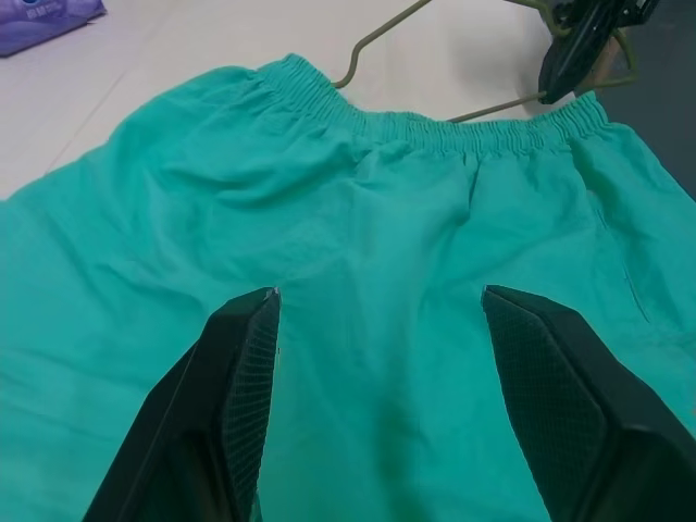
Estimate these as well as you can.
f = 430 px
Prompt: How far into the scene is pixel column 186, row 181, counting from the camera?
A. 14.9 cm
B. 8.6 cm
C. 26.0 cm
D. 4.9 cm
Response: C. 26.0 cm

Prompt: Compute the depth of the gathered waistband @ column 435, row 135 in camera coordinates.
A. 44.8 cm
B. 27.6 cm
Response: B. 27.6 cm

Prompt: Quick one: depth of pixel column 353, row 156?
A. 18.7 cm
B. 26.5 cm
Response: B. 26.5 cm

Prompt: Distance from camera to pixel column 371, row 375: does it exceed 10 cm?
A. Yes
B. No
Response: A. Yes

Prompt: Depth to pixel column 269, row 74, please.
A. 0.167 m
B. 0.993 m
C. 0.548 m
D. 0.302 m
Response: D. 0.302 m

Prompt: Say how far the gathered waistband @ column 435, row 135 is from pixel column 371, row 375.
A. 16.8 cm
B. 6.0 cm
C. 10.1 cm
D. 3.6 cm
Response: A. 16.8 cm

